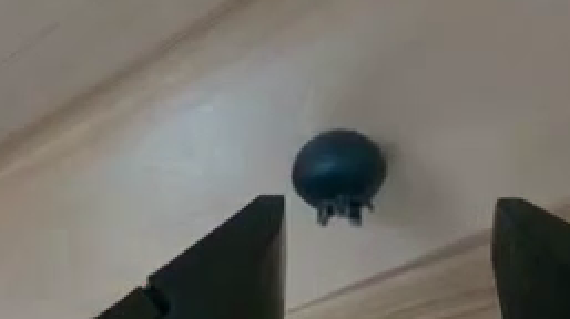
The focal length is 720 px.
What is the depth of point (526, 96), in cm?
14.0
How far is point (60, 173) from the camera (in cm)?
16.7
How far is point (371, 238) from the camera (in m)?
0.160
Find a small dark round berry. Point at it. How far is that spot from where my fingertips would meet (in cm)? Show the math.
Where the fingertips would meet: at (392, 228), depth ~ 11.0 cm
Small dark round berry: at (338, 167), depth ~ 12.2 cm
Forward = object depth - fingertip depth = 12.2 - 11.0 = 1.2 cm
Right of the fingertips ~ -0.8 cm
Down from the fingertips ~ -0.8 cm
Distance = sqrt(forward**2 + right**2 + down**2) = sqrt(1.2**2 + (-0.8)**2 + (-0.8)**2) = 1.6 cm
